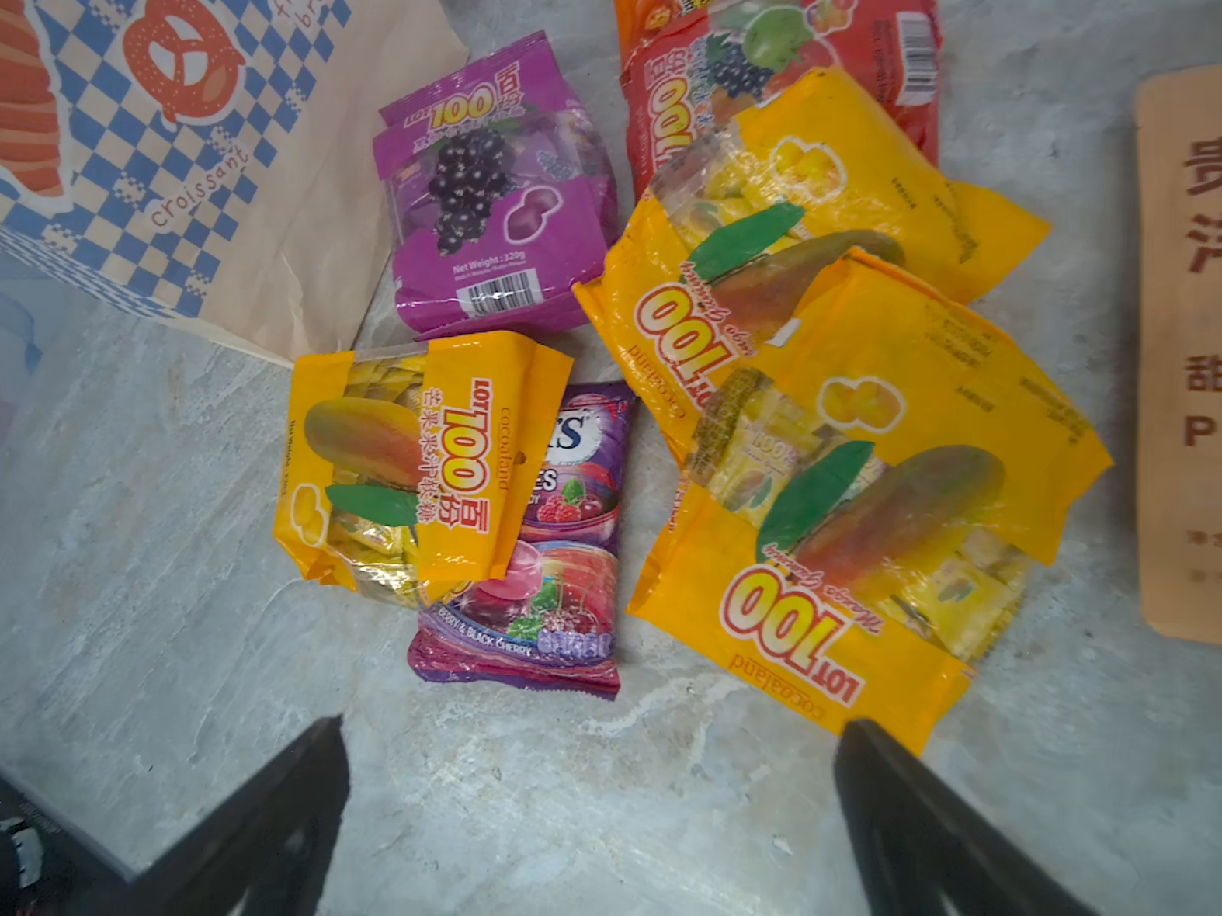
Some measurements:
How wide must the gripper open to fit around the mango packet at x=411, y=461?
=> Roughly 15.2 centimetres.
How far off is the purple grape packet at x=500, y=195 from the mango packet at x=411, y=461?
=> Roughly 15.6 centimetres.
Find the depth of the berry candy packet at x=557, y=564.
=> Roughly 28.0 centimetres.
